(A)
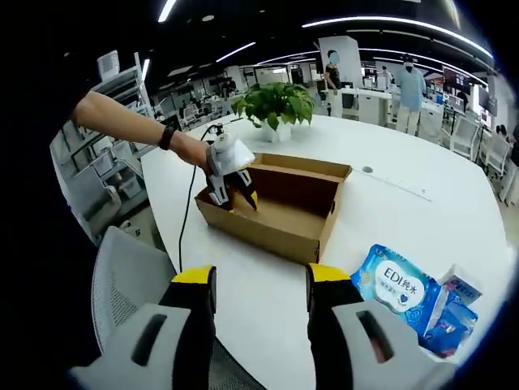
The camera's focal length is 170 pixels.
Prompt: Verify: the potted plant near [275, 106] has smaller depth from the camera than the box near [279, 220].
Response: no

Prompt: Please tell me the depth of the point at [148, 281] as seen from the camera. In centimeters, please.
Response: about 23.7 cm

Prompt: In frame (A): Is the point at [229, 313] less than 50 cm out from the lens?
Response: yes

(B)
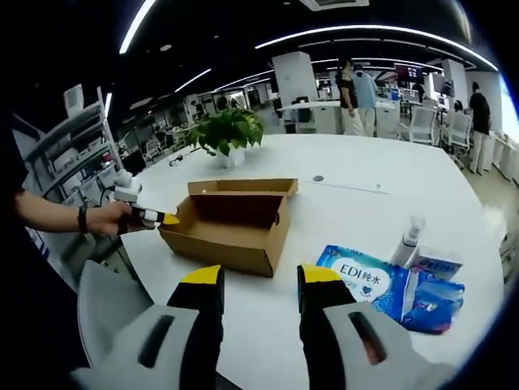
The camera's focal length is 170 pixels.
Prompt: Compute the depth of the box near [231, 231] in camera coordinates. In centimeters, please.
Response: about 43.5 cm

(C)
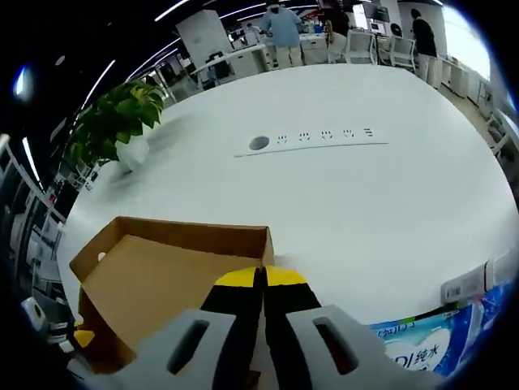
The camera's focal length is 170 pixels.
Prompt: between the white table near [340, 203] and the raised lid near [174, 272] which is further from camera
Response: the white table

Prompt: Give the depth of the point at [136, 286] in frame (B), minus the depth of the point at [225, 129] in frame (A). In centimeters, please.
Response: -93.9 cm

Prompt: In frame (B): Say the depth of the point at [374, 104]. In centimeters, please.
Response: about 185.9 cm

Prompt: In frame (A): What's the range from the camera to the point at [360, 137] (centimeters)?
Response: about 69.6 cm

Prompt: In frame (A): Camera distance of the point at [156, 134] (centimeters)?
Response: about 29.4 cm

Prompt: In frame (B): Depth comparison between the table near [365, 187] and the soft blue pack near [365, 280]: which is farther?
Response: the table

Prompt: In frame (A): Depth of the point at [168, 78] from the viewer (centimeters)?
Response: about 421.1 cm

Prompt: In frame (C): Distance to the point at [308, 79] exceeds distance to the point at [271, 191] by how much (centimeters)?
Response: about 24.0 cm

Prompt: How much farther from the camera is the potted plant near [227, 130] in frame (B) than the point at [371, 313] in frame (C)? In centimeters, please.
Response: 59.6 cm

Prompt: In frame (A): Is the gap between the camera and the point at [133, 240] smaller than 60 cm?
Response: yes

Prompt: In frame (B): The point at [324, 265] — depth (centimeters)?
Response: about 26.0 cm

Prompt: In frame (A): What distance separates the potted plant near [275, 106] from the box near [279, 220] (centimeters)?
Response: about 49.6 cm

